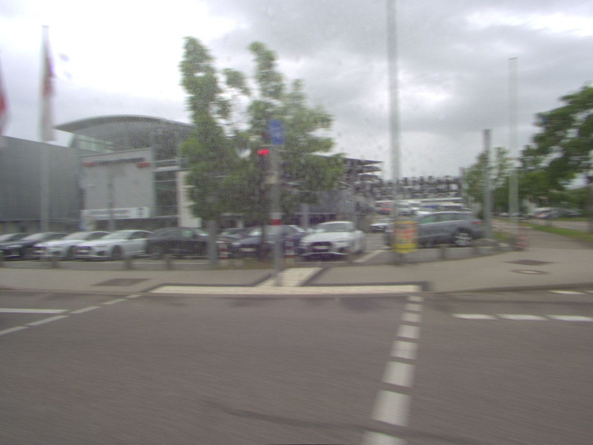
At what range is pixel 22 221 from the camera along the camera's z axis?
4349cm

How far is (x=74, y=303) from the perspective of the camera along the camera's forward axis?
7.46 m

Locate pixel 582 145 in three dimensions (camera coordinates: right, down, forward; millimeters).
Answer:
(14450, -3723, 18016)

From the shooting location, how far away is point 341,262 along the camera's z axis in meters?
12.0

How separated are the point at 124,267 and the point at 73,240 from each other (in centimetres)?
701

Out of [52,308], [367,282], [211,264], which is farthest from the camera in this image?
[211,264]

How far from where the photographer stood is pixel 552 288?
739cm

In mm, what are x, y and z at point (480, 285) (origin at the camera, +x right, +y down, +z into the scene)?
(3930, 1290, 7626)

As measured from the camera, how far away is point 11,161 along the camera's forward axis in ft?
142

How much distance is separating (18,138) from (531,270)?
53.3 metres

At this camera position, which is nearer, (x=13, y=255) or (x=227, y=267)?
(x=227, y=267)

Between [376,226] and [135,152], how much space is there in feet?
89.9

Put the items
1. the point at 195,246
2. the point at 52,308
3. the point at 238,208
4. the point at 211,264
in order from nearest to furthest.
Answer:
the point at 52,308 < the point at 238,208 < the point at 211,264 < the point at 195,246

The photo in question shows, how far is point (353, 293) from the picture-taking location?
299 inches

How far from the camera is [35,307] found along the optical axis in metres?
7.27

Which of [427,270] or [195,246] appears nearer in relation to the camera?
[427,270]

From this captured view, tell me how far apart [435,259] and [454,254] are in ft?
6.49

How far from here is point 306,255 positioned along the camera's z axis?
13040 mm

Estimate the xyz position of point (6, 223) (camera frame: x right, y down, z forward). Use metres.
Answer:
(-33.42, 0.05, 43.05)

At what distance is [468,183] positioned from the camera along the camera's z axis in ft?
100

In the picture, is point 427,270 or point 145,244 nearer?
point 427,270

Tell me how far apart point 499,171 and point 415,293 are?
1085 inches

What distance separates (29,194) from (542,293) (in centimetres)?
5332
